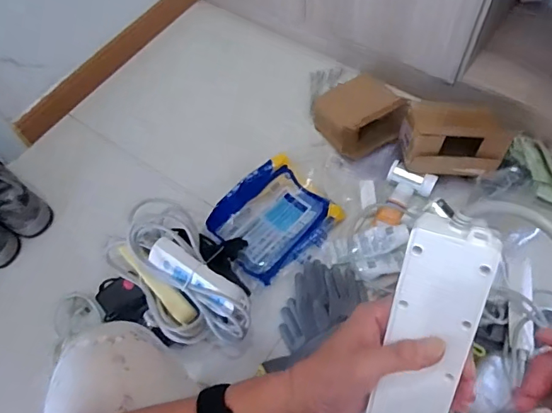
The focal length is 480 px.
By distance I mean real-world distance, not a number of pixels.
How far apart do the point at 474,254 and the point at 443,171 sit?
0.732m

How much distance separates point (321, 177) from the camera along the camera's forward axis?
1047 millimetres

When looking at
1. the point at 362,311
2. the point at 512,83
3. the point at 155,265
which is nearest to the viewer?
the point at 362,311

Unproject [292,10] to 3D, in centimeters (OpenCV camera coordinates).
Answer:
(3.9, -48.0, 117.0)

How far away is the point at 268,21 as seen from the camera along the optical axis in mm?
1275

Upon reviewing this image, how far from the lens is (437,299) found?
0.303 meters

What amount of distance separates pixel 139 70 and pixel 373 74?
2.111ft

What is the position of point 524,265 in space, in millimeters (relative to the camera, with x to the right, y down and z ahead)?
(452, 108, 869)

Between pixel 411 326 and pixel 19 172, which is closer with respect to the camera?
pixel 411 326

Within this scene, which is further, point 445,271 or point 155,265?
point 155,265

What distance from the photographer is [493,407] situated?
0.775 m

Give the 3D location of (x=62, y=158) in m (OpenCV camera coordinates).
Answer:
(-0.534, -0.120, 1.193)

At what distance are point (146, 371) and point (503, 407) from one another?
0.616 metres

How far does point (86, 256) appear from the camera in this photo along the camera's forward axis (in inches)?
44.19

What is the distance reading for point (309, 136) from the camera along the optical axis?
113.3cm

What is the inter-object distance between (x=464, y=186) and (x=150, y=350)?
0.761 metres

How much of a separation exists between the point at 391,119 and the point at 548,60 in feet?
1.399

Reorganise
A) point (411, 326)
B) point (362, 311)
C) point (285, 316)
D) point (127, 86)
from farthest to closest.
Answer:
point (127, 86) > point (285, 316) > point (362, 311) > point (411, 326)

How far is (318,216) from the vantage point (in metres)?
0.996

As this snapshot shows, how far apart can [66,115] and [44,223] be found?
0.338 metres

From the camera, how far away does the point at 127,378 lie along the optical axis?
0.402 metres

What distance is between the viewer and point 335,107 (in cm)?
111.7

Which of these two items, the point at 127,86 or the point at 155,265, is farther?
the point at 127,86
